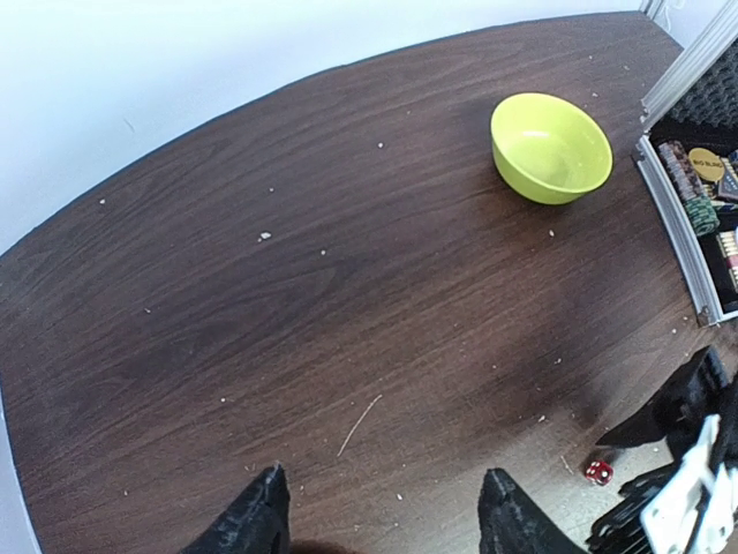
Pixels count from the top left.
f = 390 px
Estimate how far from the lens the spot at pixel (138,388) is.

About 0.282 m

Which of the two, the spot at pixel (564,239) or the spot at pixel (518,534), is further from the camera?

The spot at pixel (564,239)

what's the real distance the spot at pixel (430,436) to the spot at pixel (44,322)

About 0.398 m

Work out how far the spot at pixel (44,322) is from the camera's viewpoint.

About 0.303 m

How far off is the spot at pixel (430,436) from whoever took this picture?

About 0.268 m

